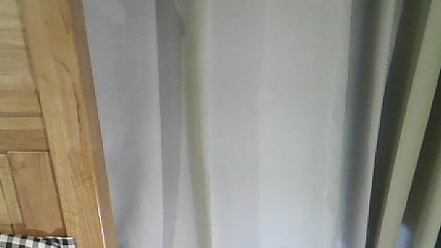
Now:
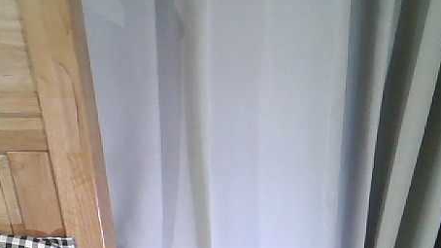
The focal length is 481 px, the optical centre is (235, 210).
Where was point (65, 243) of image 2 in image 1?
[65, 243]
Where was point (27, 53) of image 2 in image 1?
[28, 53]
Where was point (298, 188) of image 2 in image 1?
[299, 187]
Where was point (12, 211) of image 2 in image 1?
[12, 210]
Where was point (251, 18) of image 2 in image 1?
[252, 18]
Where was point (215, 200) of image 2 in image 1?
[215, 200]
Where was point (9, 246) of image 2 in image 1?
[9, 246]
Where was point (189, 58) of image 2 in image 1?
[190, 57]
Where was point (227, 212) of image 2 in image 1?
[228, 212]
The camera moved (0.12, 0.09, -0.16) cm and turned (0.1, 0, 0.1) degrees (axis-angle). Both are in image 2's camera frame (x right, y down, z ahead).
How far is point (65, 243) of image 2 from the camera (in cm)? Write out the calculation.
In image 1: (65, 243)
Lens distortion: small
Without the rotation = (65, 243) rotated by (-0.1, 0, -0.1) degrees = (65, 244)
Parallax in y = 244 - 243 = 1 px, too small to triangulate
Depth by eye ≈ 77.4 cm
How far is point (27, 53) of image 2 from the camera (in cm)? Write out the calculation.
In image 1: (28, 53)
Lens distortion: small
Without the rotation = (28, 53) rotated by (-0.1, 0, -0.1) degrees = (28, 54)
Parallax in x = 28 - 27 = 1 px, too small to triangulate
Depth by eye ≈ 64.5 cm
